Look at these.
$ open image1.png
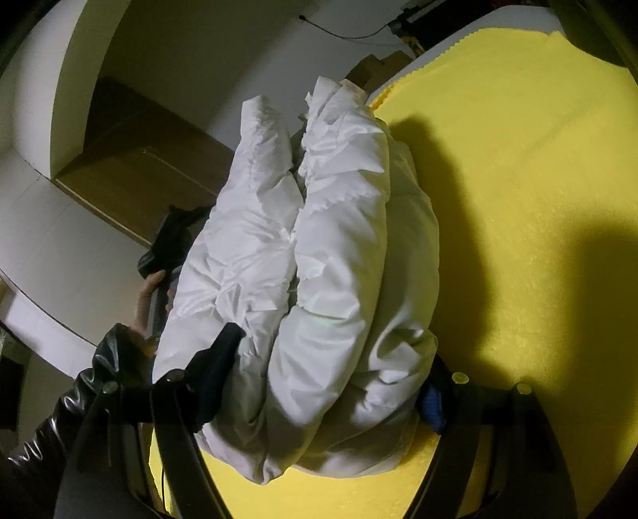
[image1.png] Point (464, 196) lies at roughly 12.9 centimeters from the camera.
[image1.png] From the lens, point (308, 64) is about 120.8 centimeters away.
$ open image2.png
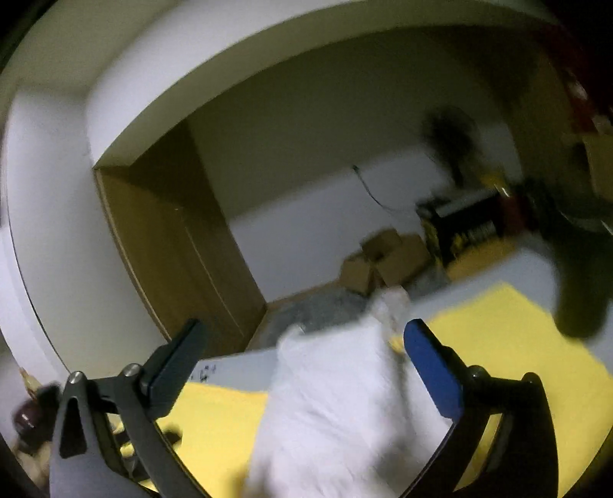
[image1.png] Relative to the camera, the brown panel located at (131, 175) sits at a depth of 98.5 centimeters.
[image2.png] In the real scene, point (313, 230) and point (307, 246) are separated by 14.1 centimeters, point to point.
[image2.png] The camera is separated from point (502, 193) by 113.0 centimeters.
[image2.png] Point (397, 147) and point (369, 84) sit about 56.4 centimeters from each other.
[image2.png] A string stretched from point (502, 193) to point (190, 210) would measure 212.2 centimeters.
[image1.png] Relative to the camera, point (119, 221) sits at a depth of 85.8 centimeters.
